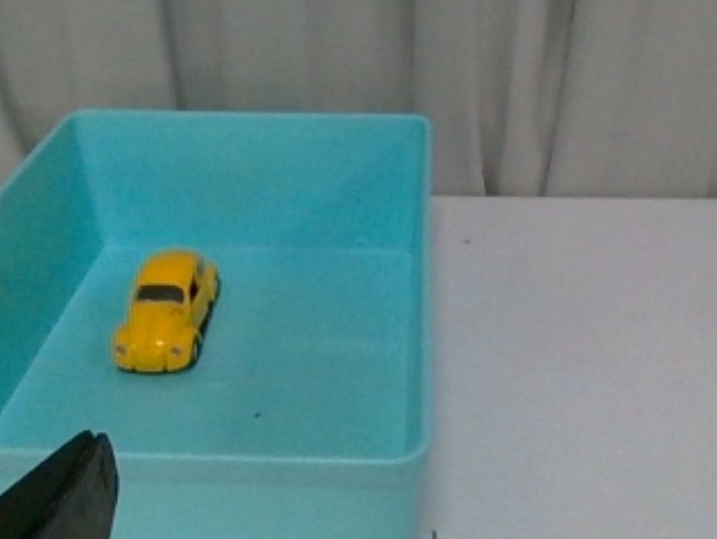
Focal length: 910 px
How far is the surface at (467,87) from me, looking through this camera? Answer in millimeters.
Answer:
Its depth is about 615 mm.
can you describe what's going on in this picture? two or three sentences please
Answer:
a turquoise plastic bin sits on a white surface, with a small yellow toy car inside it towards the left. a pale grey curtain hangs behind, and the right side of the surface is mostly empty. a dark object, probably part of the gripper, pokes in at the bottom left corner.
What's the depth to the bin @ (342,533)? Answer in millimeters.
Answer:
Its depth is about 336 mm.
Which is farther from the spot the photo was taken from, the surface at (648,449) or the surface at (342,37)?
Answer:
The surface at (342,37) is further.
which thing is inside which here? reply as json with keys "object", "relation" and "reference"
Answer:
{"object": "yellow toy car", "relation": "in", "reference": "turquoise bin"}
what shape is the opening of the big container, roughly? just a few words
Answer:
rectangular with rounded corners
